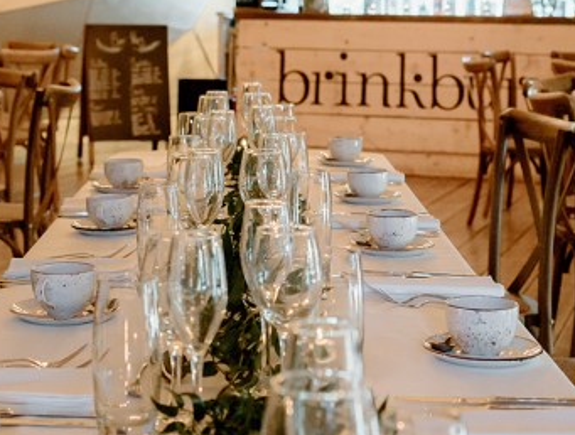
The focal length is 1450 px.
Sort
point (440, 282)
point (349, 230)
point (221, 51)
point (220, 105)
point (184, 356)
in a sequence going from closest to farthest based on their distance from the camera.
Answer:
1. point (184, 356)
2. point (440, 282)
3. point (349, 230)
4. point (220, 105)
5. point (221, 51)

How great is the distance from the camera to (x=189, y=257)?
1583mm

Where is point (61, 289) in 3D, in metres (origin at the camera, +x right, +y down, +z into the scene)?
(-0.35, 0.11, 2.24)

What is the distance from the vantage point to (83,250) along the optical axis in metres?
2.85

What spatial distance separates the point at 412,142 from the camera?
374 inches

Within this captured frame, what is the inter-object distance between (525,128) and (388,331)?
172 cm

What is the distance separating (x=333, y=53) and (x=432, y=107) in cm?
75

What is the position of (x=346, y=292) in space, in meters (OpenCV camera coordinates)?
(0.07, 0.08, 1.62)

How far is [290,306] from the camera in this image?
174cm

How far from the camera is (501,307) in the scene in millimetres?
2077

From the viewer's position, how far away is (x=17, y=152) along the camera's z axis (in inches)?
395

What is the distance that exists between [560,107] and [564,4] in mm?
10082

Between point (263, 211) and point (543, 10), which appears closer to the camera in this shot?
point (263, 211)

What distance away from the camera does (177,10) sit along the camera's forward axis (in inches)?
527

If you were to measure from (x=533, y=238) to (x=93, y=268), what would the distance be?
17.1 feet

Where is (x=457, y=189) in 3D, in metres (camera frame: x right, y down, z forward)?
(1.03, -0.17, 8.90)

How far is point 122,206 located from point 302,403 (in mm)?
2095

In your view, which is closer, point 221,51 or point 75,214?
point 75,214

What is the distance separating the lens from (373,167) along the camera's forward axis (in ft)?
12.5

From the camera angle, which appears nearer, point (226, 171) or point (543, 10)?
point (226, 171)

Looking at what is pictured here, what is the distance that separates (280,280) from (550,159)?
192 cm

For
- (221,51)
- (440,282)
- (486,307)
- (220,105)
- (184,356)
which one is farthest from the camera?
(221,51)

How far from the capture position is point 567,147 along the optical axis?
347 centimetres
